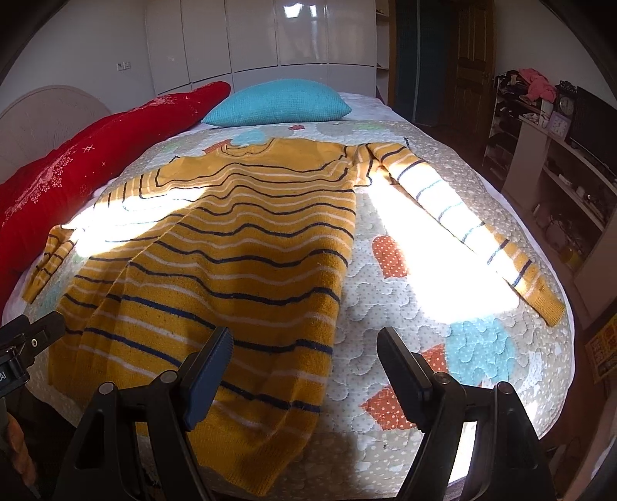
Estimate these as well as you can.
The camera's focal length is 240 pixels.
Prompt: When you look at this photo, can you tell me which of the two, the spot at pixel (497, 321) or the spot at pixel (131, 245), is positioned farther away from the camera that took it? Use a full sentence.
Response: Of the spot at pixel (497, 321) and the spot at pixel (131, 245), the one with the larger depth is the spot at pixel (131, 245).

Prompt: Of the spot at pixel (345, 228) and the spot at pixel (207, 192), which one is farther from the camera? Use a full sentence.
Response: Of the spot at pixel (207, 192) and the spot at pixel (345, 228), the camera is farther from the spot at pixel (207, 192).

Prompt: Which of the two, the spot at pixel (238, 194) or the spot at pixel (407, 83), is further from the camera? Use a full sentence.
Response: Depth comparison of the spot at pixel (238, 194) and the spot at pixel (407, 83): the farther is the spot at pixel (407, 83).

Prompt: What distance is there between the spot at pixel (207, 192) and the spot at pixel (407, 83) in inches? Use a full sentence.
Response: The spot at pixel (207, 192) and the spot at pixel (407, 83) are 127.1 inches apart.

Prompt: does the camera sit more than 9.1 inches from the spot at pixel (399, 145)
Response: yes

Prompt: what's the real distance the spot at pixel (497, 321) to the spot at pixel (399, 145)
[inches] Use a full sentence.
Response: A straight line from the spot at pixel (497, 321) to the spot at pixel (399, 145) would be 11.4 inches long.

